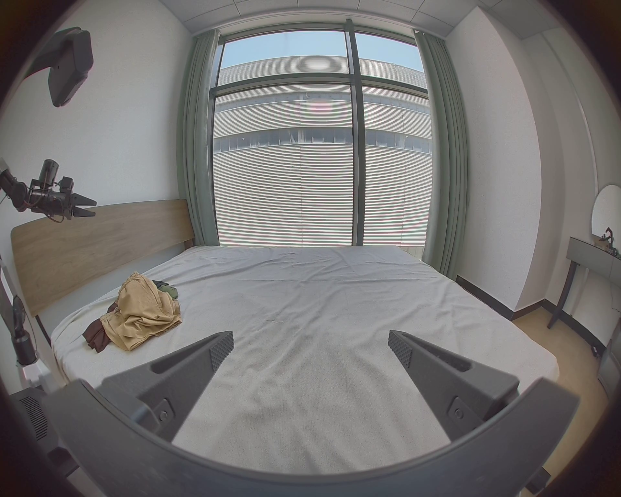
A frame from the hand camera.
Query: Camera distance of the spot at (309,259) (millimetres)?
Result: About 1130 mm
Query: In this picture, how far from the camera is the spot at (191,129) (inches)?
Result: About 45.0 in
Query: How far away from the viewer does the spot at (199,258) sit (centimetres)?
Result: About 115.1 cm
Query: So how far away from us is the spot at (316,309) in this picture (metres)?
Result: About 0.601 m
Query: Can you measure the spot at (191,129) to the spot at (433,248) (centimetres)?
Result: About 253.7 cm
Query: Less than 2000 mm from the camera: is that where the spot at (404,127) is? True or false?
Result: True
